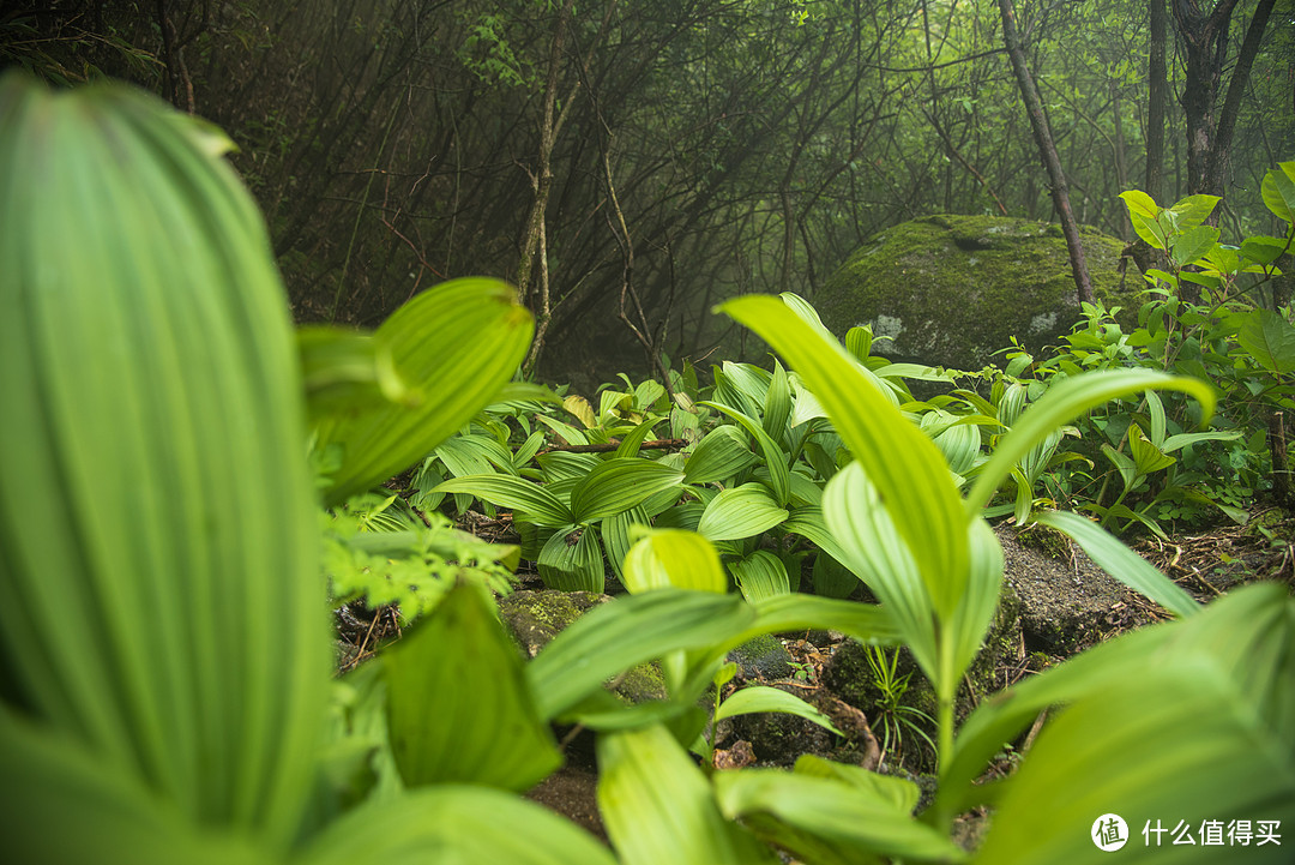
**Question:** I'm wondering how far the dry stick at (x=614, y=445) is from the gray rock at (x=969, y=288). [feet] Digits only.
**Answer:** 7.7

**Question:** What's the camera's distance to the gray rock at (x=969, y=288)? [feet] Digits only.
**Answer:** 12.2

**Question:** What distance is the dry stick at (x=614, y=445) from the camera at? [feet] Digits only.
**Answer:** 7.3

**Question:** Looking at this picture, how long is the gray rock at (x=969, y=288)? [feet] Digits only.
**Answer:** 5.2

